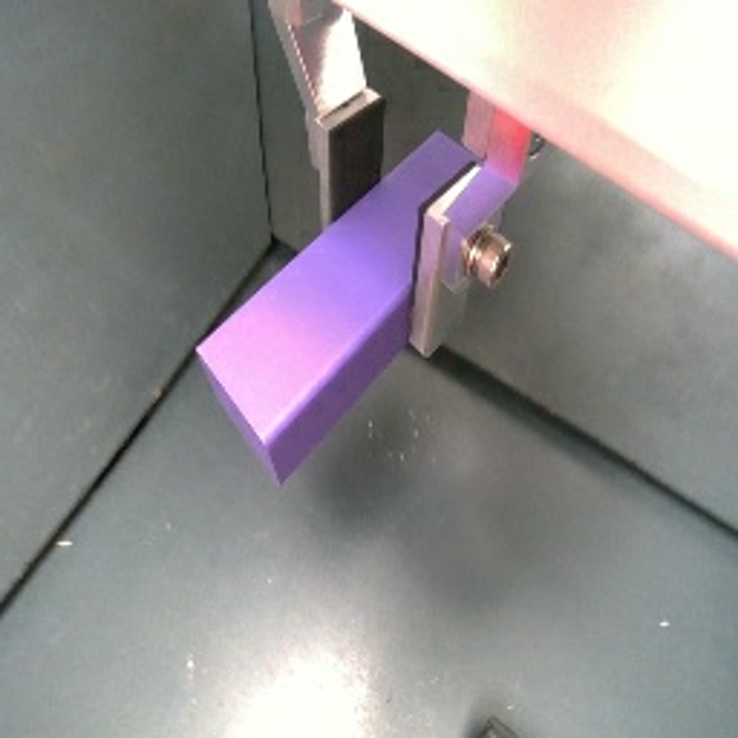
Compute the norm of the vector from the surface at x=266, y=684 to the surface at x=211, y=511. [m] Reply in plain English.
The distance is about 0.070 m.
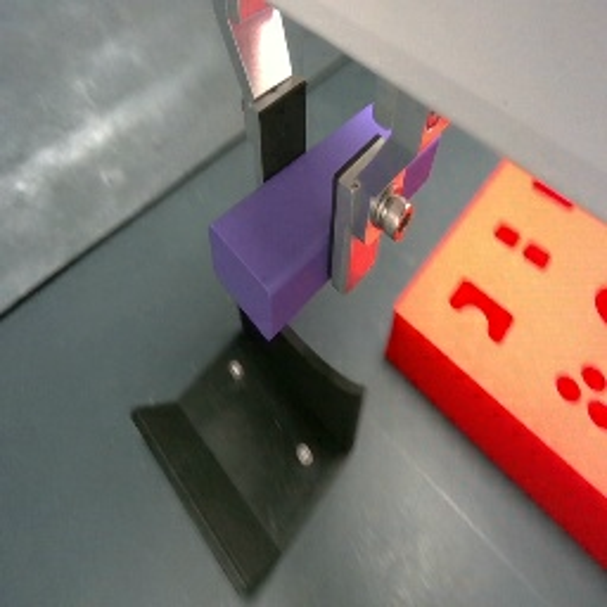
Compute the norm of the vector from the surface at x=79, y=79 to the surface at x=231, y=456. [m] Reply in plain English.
The distance is about 0.322 m.
